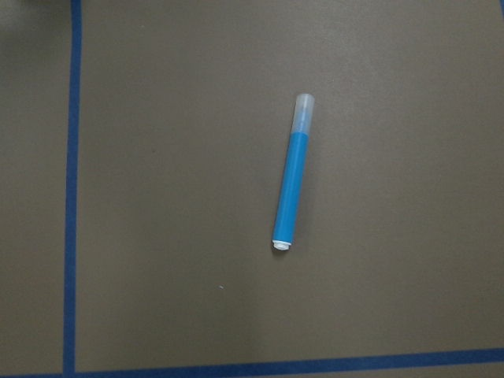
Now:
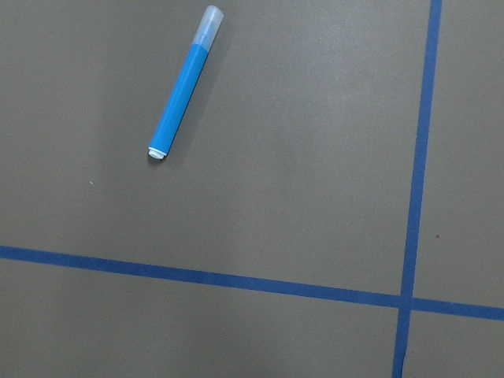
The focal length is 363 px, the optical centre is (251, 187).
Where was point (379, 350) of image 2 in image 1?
out of view
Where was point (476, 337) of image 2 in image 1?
out of view
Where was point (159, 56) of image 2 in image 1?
[261, 147]
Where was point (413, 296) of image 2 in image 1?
out of view
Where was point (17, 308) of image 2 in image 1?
out of view
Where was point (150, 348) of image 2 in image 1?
out of view
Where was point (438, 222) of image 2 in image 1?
out of view
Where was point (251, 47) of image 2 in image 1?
[346, 124]
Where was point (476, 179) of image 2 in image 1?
out of view
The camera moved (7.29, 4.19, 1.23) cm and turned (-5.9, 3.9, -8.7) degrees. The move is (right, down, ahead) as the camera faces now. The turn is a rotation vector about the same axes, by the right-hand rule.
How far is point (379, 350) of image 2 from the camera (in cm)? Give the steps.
Match in image 1: out of view, so can't triangulate
Depth by eye: about 29.3 cm
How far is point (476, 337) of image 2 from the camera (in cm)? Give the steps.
Match in image 1: out of view, so can't triangulate
Depth by eye: about 29.5 cm
